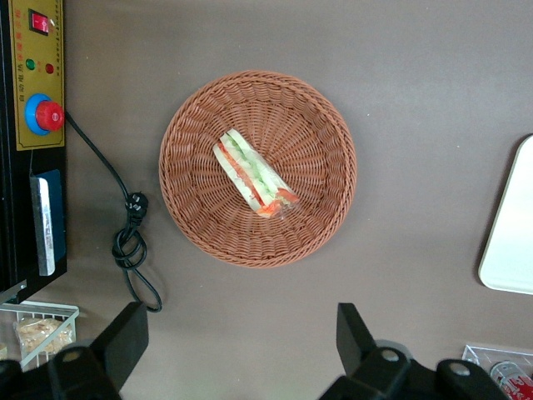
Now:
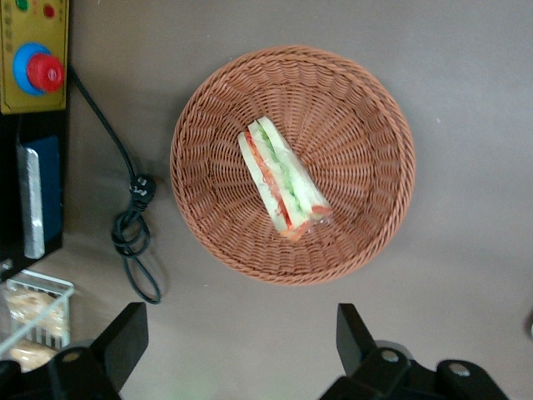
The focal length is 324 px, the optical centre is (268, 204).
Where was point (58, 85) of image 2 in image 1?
[60, 125]
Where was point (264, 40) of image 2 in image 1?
[223, 71]
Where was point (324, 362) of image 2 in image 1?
[316, 340]
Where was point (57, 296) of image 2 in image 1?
[64, 319]
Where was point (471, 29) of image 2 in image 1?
[377, 45]
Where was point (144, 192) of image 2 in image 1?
[138, 207]
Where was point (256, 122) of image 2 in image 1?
[225, 134]
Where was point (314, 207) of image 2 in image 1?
[280, 189]
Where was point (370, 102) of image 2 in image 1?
[311, 106]
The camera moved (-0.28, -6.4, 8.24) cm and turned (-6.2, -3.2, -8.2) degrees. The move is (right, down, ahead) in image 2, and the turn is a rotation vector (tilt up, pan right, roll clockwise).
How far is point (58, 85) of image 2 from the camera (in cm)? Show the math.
Match in image 1: (60, 125)
Lens distortion: small
With the camera's turn undone = (60, 125) rotated by (6.2, 3.2, 8.2) degrees = (93, 62)
Parallax in x = 93 - 58 = 35 px
Pixels from centre = 93 - 268 = -175 px
Depth = (focal length × move right - pixels from centre × move ahead) / parallax = (324 × (-0.28) - (-175) × 8.24) / 35 = (-90.72 - (-1442)) / 35 = 1351.28 / 35 = 38.6 cm
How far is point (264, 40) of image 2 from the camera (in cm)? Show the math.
Match in image 1: (223, 71)
Lens distortion: small
With the camera's turn undone = (223, 71) rotated by (6.2, 3.2, 8.2) degrees = (262, 25)
Parallax in y = 25 - 40 = -15 px
Pixels from centre = 25 - 204 = -179 px
Depth = (focal length × move down - pixels from centre × move ahead) / parallax = (324 × (-6.4) - (-179) × 8.24) / (-15) = (-2073.6 - (-1474.96)) / (-15) = -598.64 / (-15) = 39.9 cm
